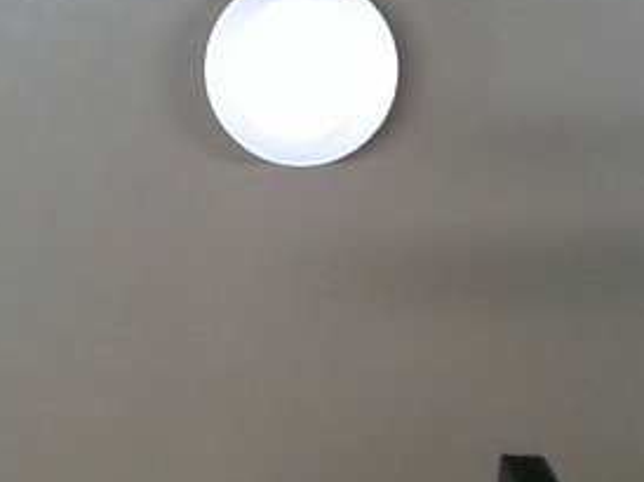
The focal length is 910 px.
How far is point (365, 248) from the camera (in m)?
0.622
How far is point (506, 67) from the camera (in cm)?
60.5
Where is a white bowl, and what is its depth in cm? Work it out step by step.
Pixel: (304, 69)
Edges: (203, 69), (398, 69)
Apparent size = 398 - 203 = 195 px
Real size ≈ 12.5 cm
Distance = focal length * real size / apparent size = 910 * 12.5 / 195 = 58.3 cm
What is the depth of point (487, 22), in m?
0.602
